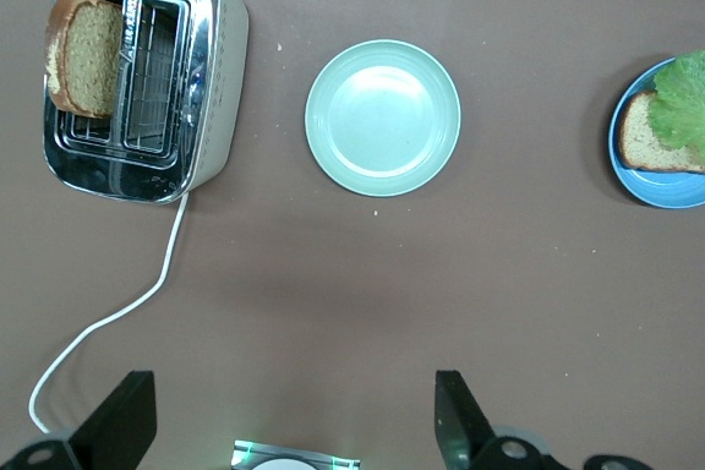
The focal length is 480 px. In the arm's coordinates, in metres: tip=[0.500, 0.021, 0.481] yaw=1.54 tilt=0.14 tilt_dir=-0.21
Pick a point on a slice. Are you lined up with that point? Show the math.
Slice: pixel (85, 25)
Spot straight below the gripper: (327, 170)
Offset right in the image ≈ -0.204 m
Offset up in the image ≈ 0.160 m
Image right, in the arm's axes = (cos(yaw), sin(yaw)) = (cos(1.54), sin(1.54)) = (0.031, 1.000)
Image up, in the arm's axes = (-sin(yaw), cos(yaw)) = (-1.000, 0.031)
Move = offset right × image right + offset up × image up = -0.204 × (0.031, 1.000) + 0.160 × (-1.000, 0.031) = (-0.166, -0.199) m
Target = tip + move = (0.500, 0.021) + (-0.166, -0.199) = (0.334, -0.178) m
Distance to move = √((-0.166)² + (-0.199)²) = 0.259 m
Lined up (within 0.02 m)? 0.259 ≥ 0.02, so no
